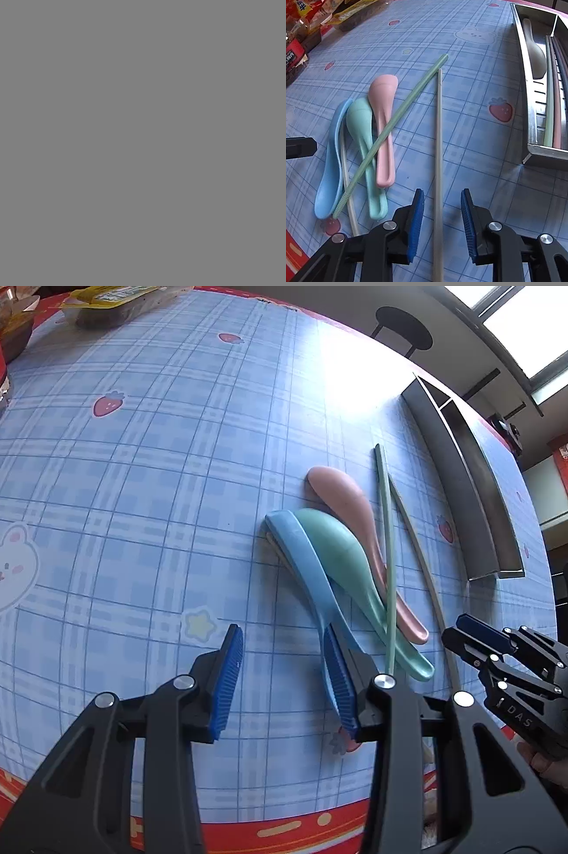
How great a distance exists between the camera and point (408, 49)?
24.0cm

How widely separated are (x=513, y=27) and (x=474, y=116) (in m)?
0.214

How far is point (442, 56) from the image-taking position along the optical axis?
20.6 cm

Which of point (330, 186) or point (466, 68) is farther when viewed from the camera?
point (466, 68)

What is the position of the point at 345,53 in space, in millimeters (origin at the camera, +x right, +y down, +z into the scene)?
(-169, -179, 292)

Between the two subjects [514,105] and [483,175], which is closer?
[483,175]

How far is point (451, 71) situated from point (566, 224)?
0.205 metres

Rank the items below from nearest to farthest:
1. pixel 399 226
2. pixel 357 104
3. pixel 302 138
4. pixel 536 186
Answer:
pixel 399 226, pixel 536 186, pixel 302 138, pixel 357 104

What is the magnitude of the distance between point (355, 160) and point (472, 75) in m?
0.161

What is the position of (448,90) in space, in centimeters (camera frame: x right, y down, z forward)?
(2.2, -5.6, 18.4)

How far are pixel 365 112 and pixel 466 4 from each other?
34.4 cm

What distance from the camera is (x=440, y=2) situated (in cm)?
32.6

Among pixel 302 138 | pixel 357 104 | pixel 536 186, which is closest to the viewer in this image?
pixel 536 186

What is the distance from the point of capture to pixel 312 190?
0.167 metres

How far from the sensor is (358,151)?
0.570 feet

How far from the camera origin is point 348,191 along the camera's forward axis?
0.478 ft

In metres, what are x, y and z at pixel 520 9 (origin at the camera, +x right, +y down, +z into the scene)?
(0.155, -0.233, 0.202)

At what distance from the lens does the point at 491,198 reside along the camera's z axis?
0.412 feet

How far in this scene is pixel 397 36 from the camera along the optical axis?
10.64 inches

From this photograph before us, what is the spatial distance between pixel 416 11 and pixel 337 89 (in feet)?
0.841

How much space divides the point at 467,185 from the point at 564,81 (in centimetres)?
17.9

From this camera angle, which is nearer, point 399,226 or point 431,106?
point 399,226

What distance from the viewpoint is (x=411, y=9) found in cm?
32.9
